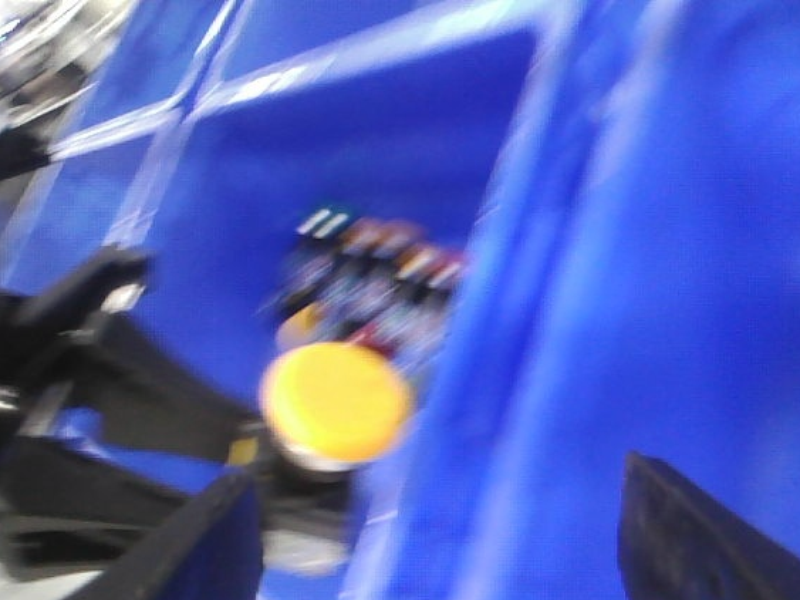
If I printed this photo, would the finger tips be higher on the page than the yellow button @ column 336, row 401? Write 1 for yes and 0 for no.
0.
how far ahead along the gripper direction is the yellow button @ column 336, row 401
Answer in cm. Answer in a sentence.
Counting only the direction the gripper points, the yellow button @ column 336, row 401 is ahead of the jaw tips by 6.1 cm.
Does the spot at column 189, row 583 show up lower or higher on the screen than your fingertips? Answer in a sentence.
The spot at column 189, row 583 is lower in the picture.
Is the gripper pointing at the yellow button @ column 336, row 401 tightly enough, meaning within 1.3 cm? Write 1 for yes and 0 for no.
0
